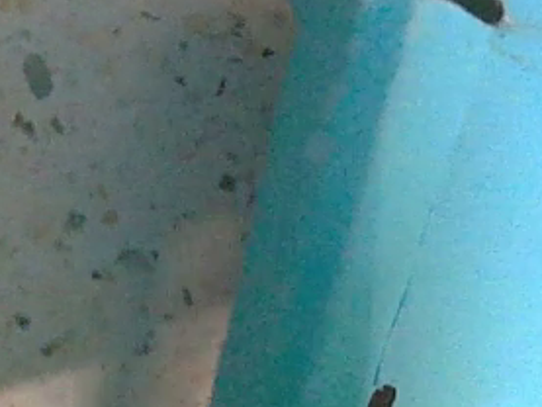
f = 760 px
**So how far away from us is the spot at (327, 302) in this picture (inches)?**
about 2.9 in

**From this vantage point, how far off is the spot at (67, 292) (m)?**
about 0.106 m

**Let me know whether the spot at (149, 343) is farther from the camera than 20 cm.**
no

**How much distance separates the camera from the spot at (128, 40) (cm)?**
about 10.0 cm

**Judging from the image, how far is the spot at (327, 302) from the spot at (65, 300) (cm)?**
about 4.7 cm

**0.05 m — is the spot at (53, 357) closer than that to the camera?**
no

